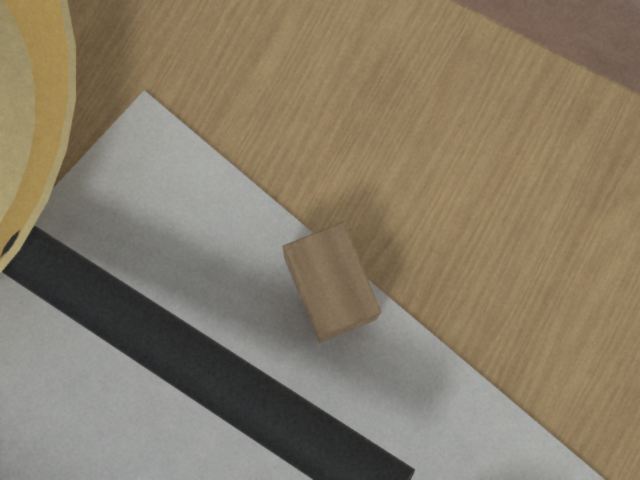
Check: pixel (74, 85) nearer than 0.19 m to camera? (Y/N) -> N.
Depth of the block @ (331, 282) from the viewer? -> Around 0.385 m.
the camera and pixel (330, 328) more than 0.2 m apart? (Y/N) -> Y.
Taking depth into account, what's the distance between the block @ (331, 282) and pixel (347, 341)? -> Around 0.040 m.
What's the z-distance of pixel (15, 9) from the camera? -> Around 0.433 m.
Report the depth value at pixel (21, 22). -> Around 0.432 m.
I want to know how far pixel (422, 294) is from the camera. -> Around 0.421 m.
